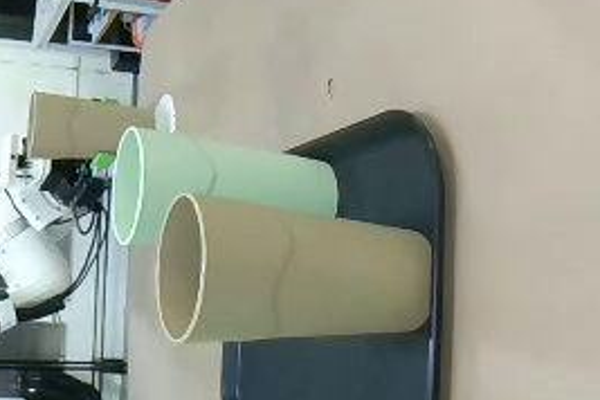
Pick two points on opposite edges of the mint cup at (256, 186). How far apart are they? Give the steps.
Physical size ≈ 16.8 cm
Edges: (113, 186), (335, 186)
Size in the image = 335 − 113 = 222 px
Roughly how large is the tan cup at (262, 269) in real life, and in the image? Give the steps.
Physical size ≈ 16.8 cm
Edges: (158, 269), (432, 269)
Size in the image = 432 − 158 = 274 px
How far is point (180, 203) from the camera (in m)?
0.472
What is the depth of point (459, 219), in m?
0.474
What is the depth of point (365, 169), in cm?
57.4
